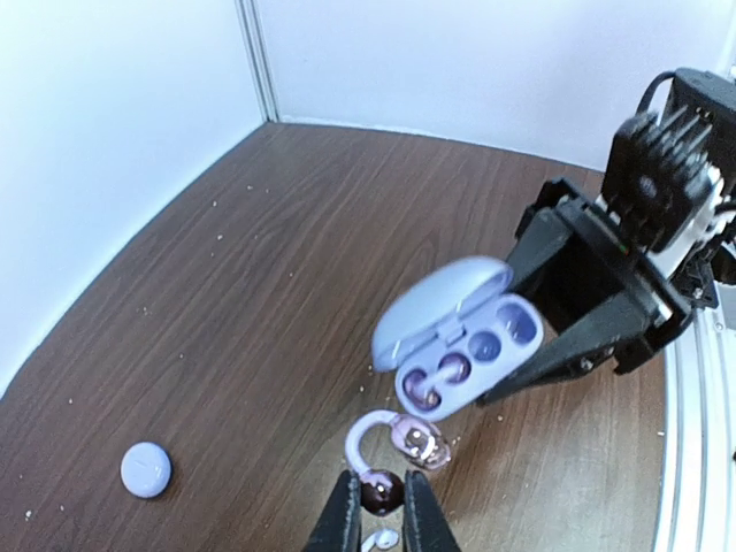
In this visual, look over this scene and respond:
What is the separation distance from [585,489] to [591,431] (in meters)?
0.05

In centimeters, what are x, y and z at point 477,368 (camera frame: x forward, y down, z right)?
(14.2, 3.1, 3.8)

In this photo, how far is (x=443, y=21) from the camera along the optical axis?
0.51 metres

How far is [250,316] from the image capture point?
0.39 meters

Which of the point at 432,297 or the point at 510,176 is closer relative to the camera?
the point at 432,297

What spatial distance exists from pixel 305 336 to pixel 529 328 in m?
0.26

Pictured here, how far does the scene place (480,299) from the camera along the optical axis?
0.483 feet

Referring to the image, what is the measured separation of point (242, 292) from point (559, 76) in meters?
0.55

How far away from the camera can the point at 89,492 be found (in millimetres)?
260

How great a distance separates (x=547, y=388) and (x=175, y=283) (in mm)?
425

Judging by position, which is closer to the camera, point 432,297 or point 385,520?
point 432,297

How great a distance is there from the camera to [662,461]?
0.800ft

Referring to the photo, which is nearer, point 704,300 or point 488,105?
point 704,300

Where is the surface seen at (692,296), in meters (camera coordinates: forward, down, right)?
(0.343, 0.009, 0.359)

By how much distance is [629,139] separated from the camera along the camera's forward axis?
96 mm

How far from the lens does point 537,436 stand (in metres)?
0.28

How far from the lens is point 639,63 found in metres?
0.42

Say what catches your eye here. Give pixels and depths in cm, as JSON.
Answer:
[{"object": "round lilac disc", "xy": [145, 469], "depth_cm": 26.0}]
